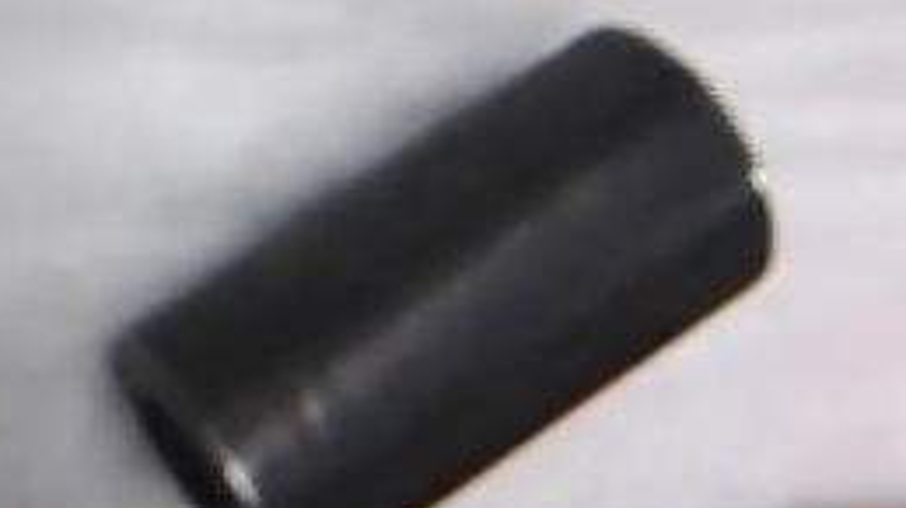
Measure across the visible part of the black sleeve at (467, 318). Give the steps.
Real span: about 1.7 cm
Opposite edges: (364, 169), (543, 428)
Apparent span = sqrt((543 - 364)^2 + (428 - 169)^2) = 315 px
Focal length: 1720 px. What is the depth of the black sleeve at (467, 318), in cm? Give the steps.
Depth = focal length * real span / apparent span = 1720 * 1.7 / 315 = 9.3 cm
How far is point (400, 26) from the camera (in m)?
0.094
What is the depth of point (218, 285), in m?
0.089
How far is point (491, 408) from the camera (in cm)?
9.0
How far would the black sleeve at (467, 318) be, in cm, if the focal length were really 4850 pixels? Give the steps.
Depth = focal length * real span / apparent span = 4850 * 1.7 / 315 = 26.2 cm
